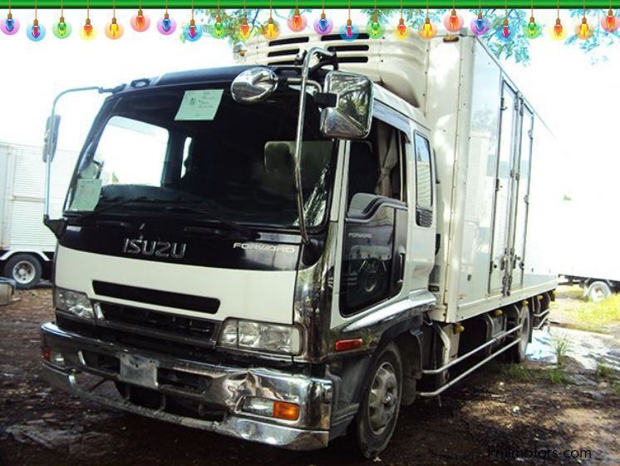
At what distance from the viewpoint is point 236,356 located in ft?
9.90

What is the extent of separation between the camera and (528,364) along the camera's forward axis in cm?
799

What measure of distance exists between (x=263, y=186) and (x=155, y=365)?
119 centimetres

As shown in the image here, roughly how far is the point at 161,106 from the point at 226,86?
60 cm

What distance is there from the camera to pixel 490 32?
29.5 feet

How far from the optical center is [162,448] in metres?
3.78

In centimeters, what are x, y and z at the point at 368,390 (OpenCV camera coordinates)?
(38, 101, 354)

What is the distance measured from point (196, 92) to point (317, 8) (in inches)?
72.3

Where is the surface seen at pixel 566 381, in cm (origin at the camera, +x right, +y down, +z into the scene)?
(322, 186, 692)

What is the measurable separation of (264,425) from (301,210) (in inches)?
45.1

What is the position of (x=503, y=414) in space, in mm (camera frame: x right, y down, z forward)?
(1876, 1763, 5344)

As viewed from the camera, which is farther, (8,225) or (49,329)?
(8,225)

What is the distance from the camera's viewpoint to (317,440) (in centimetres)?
291

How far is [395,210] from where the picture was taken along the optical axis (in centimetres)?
370

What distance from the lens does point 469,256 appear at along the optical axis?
476cm

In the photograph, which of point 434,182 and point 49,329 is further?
point 434,182

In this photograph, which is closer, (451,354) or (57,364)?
(57,364)

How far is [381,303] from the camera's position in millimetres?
3578

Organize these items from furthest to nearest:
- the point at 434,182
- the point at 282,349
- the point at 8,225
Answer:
the point at 8,225 > the point at 434,182 > the point at 282,349

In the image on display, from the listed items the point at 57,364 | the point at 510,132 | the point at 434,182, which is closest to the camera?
the point at 57,364

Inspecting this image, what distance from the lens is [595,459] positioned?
439 centimetres

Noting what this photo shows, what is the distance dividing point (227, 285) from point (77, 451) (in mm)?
1716

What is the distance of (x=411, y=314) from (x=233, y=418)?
1.55 m
